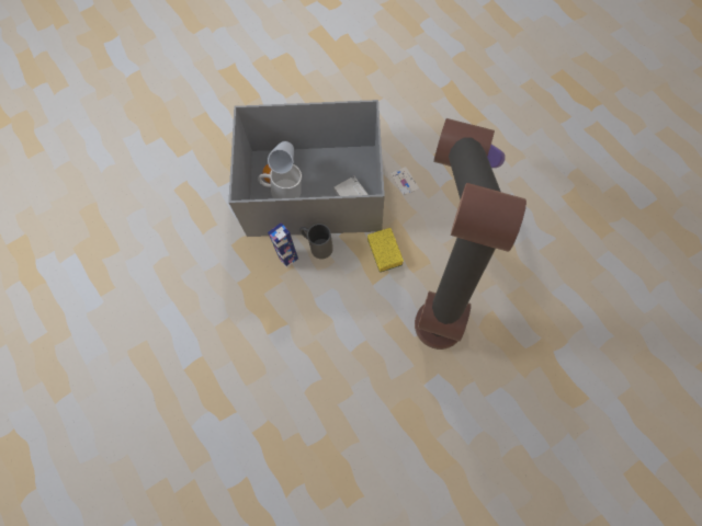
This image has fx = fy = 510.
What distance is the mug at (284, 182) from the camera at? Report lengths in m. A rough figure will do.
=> 1.5 metres
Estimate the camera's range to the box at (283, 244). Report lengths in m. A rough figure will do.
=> 1.4 metres
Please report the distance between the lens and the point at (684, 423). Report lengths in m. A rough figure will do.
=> 1.3 metres
